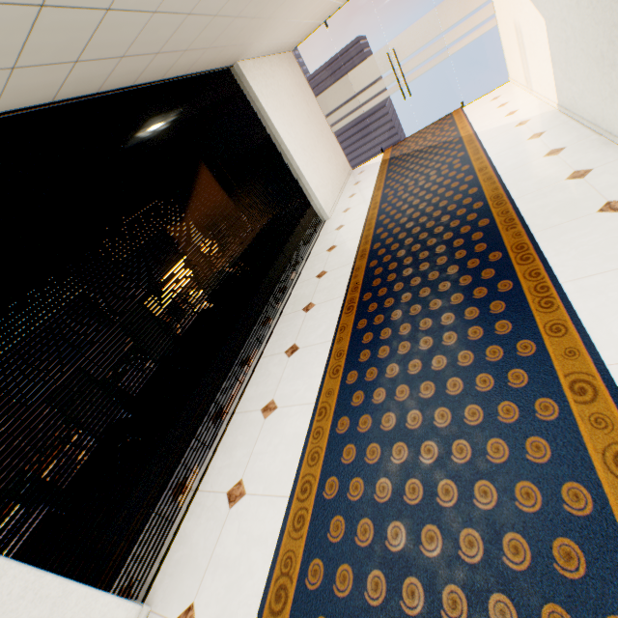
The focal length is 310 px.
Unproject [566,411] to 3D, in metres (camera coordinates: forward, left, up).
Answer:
(1.61, -1.34, -0.53)

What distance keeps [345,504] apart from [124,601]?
1.58 m

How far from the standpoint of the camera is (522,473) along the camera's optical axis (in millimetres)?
1517

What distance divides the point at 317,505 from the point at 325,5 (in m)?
7.60

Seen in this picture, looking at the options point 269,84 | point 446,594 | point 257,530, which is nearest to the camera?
point 446,594

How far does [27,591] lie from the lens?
1673mm

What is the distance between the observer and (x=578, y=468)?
4.65 ft

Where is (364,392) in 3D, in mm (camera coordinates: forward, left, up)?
(2447, -440, -662)

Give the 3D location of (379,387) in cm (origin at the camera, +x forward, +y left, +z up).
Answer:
(240, -54, -61)

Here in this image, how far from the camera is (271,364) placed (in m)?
3.51

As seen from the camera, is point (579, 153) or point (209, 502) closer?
point (209, 502)

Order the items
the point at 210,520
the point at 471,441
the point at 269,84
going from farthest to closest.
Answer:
the point at 269,84 → the point at 210,520 → the point at 471,441

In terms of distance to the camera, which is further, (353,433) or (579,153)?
(579,153)

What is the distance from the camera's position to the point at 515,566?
1.30m

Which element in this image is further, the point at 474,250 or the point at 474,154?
the point at 474,154

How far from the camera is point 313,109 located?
733cm

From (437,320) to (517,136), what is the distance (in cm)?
361

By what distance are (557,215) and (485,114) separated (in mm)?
4366

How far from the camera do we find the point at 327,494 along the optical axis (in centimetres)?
199

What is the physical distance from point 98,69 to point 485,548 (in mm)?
4153

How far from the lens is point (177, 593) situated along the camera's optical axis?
2.07 m

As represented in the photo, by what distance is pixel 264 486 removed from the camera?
232 centimetres

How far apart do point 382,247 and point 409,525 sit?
319 centimetres
